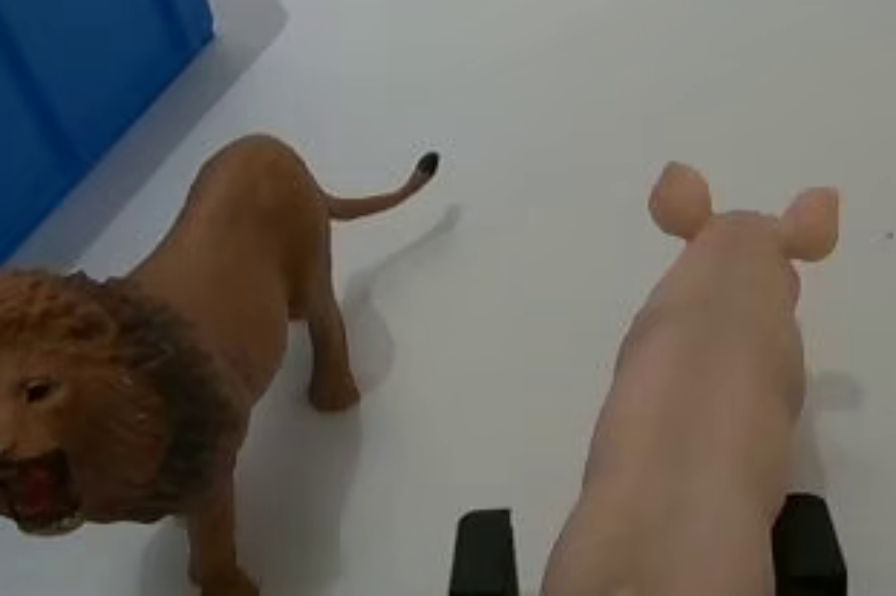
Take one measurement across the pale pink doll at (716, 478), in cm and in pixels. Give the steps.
Actual size ≈ 2.9 cm
Endpoints: (586, 461), (789, 488)
Size in the image = √((789 − 586)² + (488 − 461)²) = 205 px
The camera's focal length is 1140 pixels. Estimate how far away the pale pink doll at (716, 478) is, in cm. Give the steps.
Depth = focal length × actual size ÷ size in the image = 1140 × 2.9 ÷ 205 = 16.1 cm
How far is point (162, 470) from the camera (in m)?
0.147
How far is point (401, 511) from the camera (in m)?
0.198
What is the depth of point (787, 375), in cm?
16.9
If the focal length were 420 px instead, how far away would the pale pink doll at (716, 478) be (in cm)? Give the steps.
Depth = focal length × actual size ÷ size in the image = 420 × 2.9 ÷ 205 = 5.9 cm
